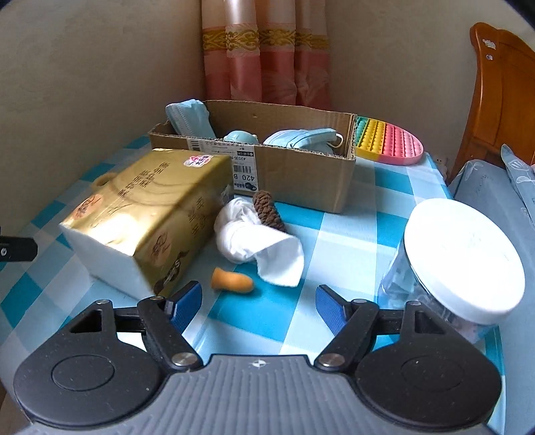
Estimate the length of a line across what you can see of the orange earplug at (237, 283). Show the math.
Physical size ≈ 3.1 cm
Edges: (212, 277), (253, 288)
Apparent size = sqrt((253 - 212)^2 + (288 - 277)^2) = 42 px
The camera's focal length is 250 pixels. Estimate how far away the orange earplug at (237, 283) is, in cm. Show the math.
Distance from the camera = focal length * physical size / apparent size = 250 * 3.1 / 42 = 18.5 cm
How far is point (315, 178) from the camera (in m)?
0.225
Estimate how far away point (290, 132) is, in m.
0.283
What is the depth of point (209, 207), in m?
0.205
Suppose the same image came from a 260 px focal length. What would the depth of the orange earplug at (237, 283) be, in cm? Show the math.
Distance from the camera = focal length * physical size / apparent size = 260 * 3.1 / 42 = 19.2 cm
